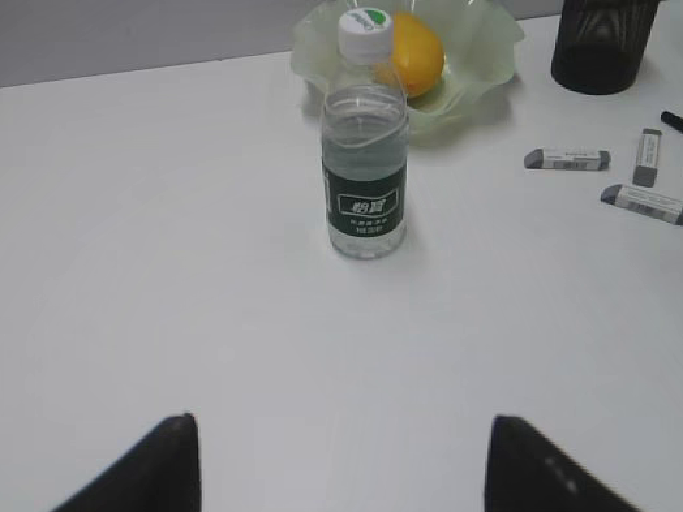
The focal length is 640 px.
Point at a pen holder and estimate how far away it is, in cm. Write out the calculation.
Location: (602, 33)
Endpoints: (559, 34), (643, 51)
Apparent size = sqrt((643 - 559)^2 + (51 - 34)^2) = 86 px
Actual size: about 7.4 cm
Depth = focal length * actual size / apparent size = 640 * 7.4 / 86 = 55.1 cm
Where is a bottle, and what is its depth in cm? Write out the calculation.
Location: (365, 130)
Endpoints: (322, 133), (408, 133)
Apparent size = 408 - 322 = 86 px
Actual size: about 5.5 cm
Depth = focal length * actual size / apparent size = 640 * 5.5 / 86 = 40.9 cm
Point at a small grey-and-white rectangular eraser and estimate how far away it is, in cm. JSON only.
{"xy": [544, 156], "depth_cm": 53.0}
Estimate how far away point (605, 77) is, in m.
0.590
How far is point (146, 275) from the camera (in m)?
0.485
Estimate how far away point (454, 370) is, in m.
0.410
